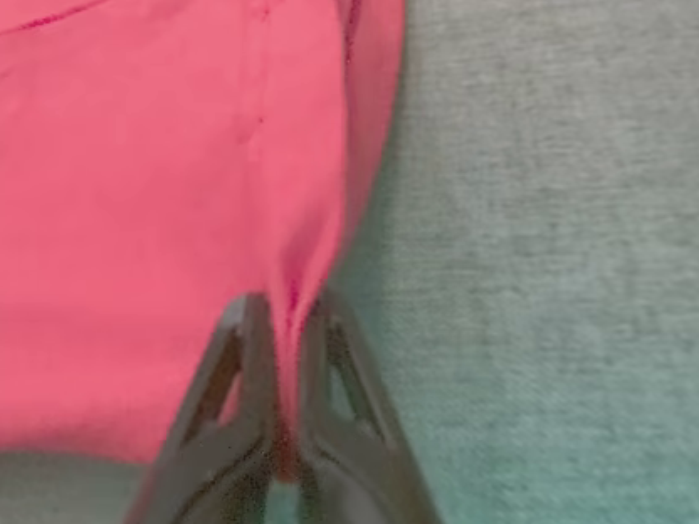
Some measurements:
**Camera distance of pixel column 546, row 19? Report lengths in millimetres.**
Approximately 152 millimetres

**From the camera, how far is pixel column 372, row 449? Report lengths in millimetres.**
Approximately 77 millimetres

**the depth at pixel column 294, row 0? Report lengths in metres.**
Approximately 0.150 metres

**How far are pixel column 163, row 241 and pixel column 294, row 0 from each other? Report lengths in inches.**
Approximately 2.1 inches

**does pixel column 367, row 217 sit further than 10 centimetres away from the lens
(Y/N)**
Y

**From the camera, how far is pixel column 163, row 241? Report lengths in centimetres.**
Approximately 12.8 centimetres

